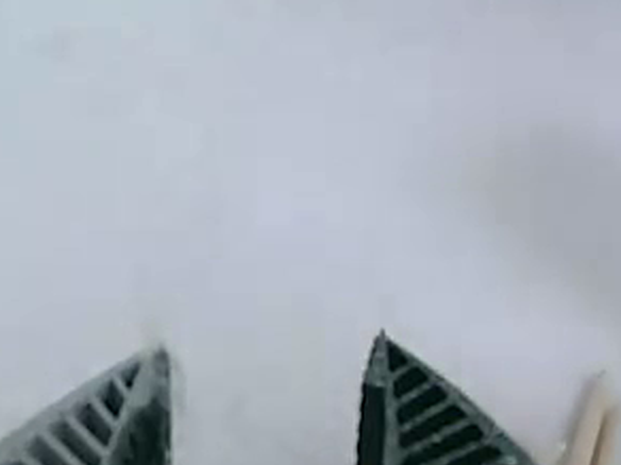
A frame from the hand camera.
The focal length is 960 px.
Find the real distance, not the image one, between the spot at 439,28 and the spot at 203,262. Measure in metres.
About 0.164 metres
Find the real distance, not the image one, between the spot at 173,247 and the spot at 269,287. Measure in metres.
About 0.035 metres
Find the real distance, not the image one, between the spot at 483,228 and the spot at 188,330. Measure in metres.
About 0.107 metres
How far off is the spot at 173,247 from whoever took this picture? Measure in metres.
About 0.311 metres
How far away does the spot at 483,228 sit from the point where this was shot? Measure in metres.
About 0.329 metres
Find the distance between the spot at 339,391 and the camera. Measure in metres.
About 0.279 metres
Note to self: check how much farther the spot at 439,28 is from the camera than the spot at 203,262. Measure in metres.
About 0.100 metres
